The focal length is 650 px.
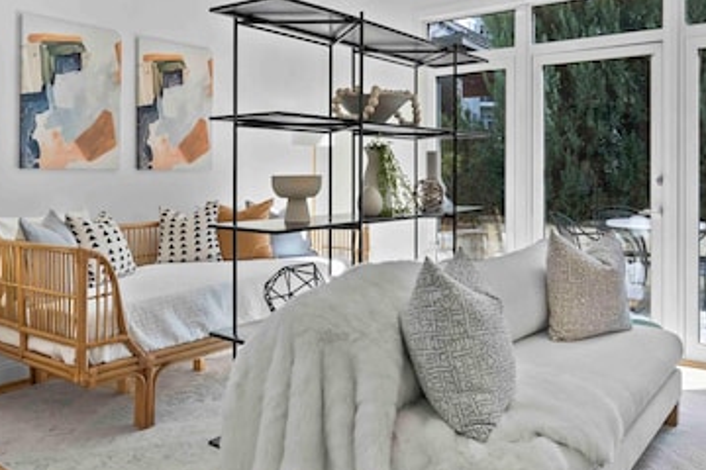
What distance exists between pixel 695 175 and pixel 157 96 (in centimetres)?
343

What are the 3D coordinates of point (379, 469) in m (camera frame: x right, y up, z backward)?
(0.07, -0.58, -1.70)

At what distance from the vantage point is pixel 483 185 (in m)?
4.89

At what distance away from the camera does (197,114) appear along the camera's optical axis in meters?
4.47

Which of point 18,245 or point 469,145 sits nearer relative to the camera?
point 18,245

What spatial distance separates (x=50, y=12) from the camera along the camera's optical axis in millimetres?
3667

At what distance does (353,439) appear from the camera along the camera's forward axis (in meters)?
1.76

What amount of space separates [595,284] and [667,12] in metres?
2.16

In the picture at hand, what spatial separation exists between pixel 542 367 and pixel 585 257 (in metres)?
0.70

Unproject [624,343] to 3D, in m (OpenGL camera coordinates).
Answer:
(1.10, -0.43, -2.67)

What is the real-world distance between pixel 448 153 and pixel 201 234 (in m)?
2.10

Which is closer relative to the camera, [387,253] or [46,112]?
[46,112]

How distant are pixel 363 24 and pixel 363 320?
1.31m

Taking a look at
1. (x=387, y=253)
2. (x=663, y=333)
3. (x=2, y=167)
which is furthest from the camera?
(x=387, y=253)

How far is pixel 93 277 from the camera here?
3.07m

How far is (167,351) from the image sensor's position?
3.14 meters

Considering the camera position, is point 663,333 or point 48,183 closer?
point 663,333

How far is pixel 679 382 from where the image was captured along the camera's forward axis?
2885 millimetres

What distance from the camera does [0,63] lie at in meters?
3.50

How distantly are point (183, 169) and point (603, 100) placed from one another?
9.39 ft

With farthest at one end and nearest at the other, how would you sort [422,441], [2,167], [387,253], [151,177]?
[387,253], [151,177], [2,167], [422,441]

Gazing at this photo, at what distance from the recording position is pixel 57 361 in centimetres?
295

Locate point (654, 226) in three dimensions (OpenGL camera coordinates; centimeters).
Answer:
(191, 6, -410)
